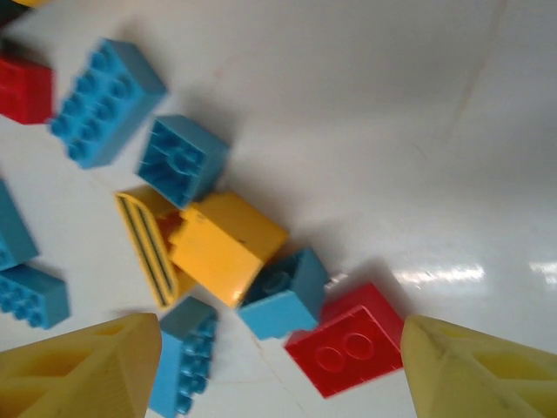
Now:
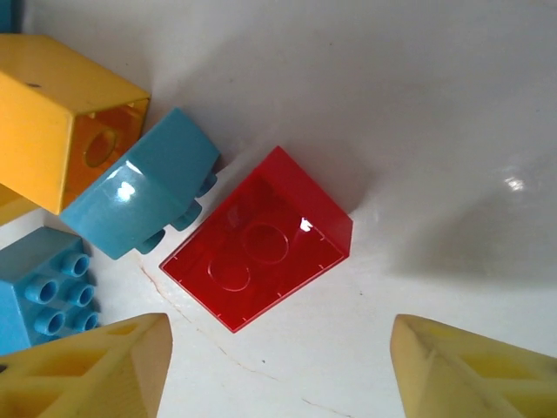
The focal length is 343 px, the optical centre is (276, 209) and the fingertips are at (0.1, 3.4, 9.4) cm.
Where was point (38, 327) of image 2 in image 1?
[183, 370]
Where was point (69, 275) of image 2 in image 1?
[205, 335]
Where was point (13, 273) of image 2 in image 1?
[180, 332]
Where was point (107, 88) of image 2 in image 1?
[269, 234]
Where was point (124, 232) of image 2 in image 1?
[274, 328]
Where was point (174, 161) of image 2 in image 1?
[310, 290]
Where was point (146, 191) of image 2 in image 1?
[296, 309]
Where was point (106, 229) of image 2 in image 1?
[262, 324]
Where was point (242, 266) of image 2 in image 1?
[341, 358]
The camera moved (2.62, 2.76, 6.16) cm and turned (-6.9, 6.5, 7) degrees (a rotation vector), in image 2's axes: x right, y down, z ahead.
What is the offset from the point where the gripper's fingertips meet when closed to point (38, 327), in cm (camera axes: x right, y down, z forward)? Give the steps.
In image 1: (183, 370)
Lens distortion: small
Corrected for the turn = (183, 370) rotated by (6.9, -6.5, -7) degrees = (164, 339)
Shift in x = 164 - 38 = 126 px
Pixels from centre = 164 - 276 = -112 px
Depth = (focal length * move right - pixels from centre * move ahead) / shift = (343 * 2.62 - (-112) * 6.16) / 126 = (898.66 - (-689.92)) / 126 = 1588.58 / 126 = 12.6 cm
Right of the camera: about -8.9 cm
Down from the camera: about 4.4 cm
Offset = (right, down, depth) - fingertips = (-8.9, 4.4, 12.6) - (0.1, 3.4, 9.4) = (-9.0, 1.0, 3.2) cm
Would the fingertips close on that exact spot? no
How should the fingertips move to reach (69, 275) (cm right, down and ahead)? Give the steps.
In image 1: (205, 335)
Lens distortion: small
Corrected for the turn = (205, 335) rotated by (6.9, -6.5, -7) degrees = (180, 303)
Shift in x = 180 - 69 = 111 px
Pixels from centre = 180 - 276 = -96 px
Depth = (focal length * move right - pixels from centre * move ahead) / shift = (343 * 2.62 - (-96) * 6.16) / 111 = (898.66 - (-591.36)) / 111 = 1490.02 / 111 = 13.4 cm
Right of the camera = (x - centre x) * depth / focal length = (69 - 276) * 13.4 / 343 = -8.1 cm
Down from the camera = (y - centre y) * depth / focal length = (275 - 209) * 13.4 / 343 = 2.6 cm
Offset = (right, down, depth) - fingertips = (-8.1, 2.6, 13.4) - (0.1, 3.4, 9.4) = (-8.2, -0.8, 4.0) cm
Would the fingertips close on that exact spot? no
